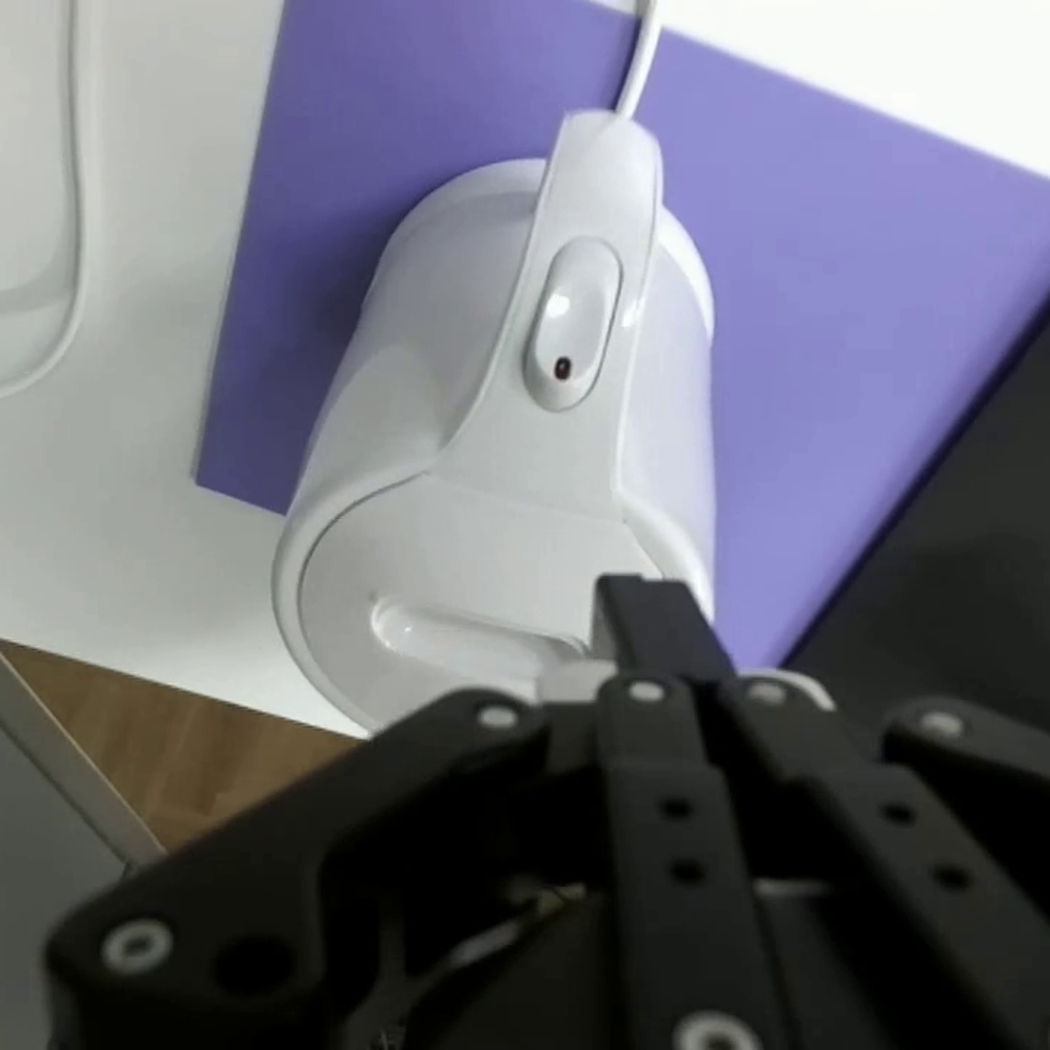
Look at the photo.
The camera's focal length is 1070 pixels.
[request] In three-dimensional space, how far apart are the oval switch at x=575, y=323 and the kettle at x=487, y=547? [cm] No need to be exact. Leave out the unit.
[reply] 6
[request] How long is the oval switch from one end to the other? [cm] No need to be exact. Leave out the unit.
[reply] 4
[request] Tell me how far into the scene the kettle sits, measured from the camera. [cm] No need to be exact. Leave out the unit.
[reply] 27
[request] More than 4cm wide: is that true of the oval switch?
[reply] nope
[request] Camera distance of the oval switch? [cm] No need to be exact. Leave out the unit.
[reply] 24
